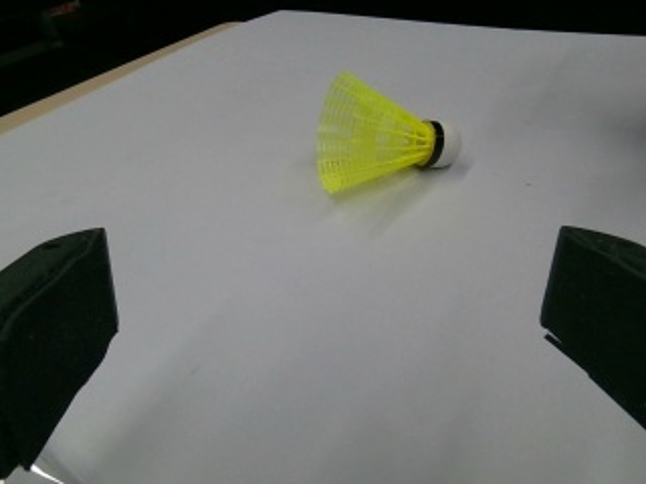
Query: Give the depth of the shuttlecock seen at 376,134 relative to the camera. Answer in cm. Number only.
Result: 24.5
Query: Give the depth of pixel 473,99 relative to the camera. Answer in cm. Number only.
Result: 34.4
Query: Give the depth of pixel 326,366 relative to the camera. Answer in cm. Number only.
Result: 16.9
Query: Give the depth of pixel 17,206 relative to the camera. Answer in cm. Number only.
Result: 25.8
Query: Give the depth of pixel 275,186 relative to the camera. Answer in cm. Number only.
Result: 26.4
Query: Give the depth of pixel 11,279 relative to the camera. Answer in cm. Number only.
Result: 6.8
